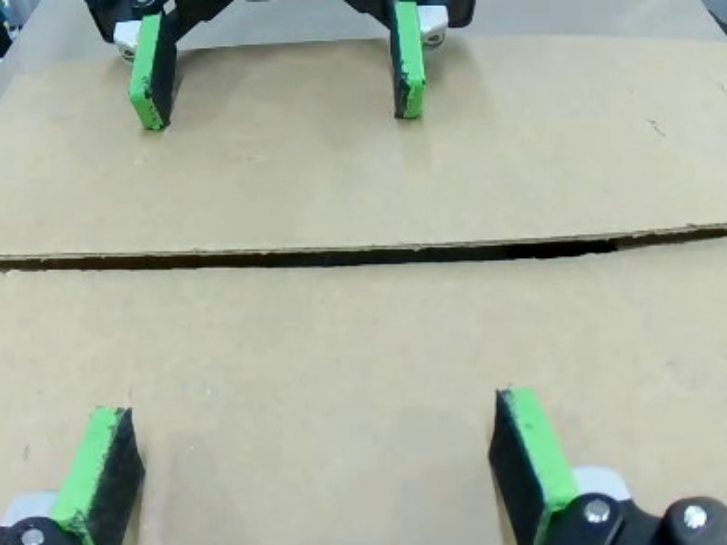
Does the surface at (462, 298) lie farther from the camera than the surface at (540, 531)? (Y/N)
Y
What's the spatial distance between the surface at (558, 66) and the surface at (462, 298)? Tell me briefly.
Best guess: 13.0 cm.
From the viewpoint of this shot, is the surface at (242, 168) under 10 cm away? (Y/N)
N
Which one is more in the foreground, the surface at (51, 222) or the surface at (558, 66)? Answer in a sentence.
The surface at (51, 222) is in front.
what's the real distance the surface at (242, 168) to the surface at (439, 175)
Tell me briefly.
6.6 cm
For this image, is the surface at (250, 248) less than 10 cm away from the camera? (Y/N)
N
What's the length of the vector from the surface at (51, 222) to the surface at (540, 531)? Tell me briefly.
roughly 17.7 cm
